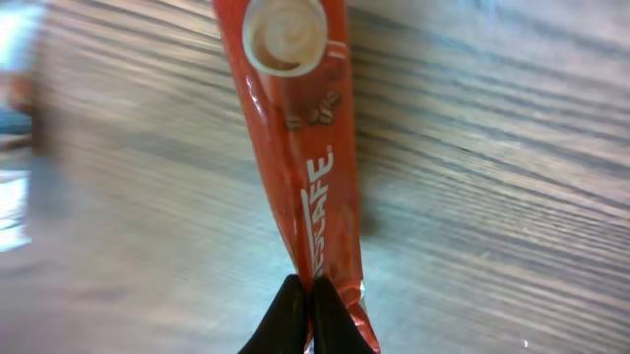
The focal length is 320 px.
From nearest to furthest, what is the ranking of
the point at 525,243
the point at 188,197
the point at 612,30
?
the point at 612,30 < the point at 525,243 < the point at 188,197

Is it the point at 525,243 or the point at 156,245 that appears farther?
the point at 156,245

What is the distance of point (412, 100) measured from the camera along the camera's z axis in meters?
0.10

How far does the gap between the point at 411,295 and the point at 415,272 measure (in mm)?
11

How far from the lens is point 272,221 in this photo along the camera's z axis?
132 mm

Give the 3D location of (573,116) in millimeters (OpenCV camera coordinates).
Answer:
(80, -18, 96)

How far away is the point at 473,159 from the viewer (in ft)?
0.35

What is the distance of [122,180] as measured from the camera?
13.9cm

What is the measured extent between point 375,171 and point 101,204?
0.12 metres

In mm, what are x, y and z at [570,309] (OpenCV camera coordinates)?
(97, 50, 119)

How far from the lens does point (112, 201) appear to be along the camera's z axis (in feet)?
0.47

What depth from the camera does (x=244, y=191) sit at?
12.9 centimetres

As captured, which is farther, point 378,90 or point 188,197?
point 188,197

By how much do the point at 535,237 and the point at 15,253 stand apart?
246 mm

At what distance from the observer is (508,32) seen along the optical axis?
0.09 metres

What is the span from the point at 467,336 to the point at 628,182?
0.08 meters

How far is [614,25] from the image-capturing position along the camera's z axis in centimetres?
8.7
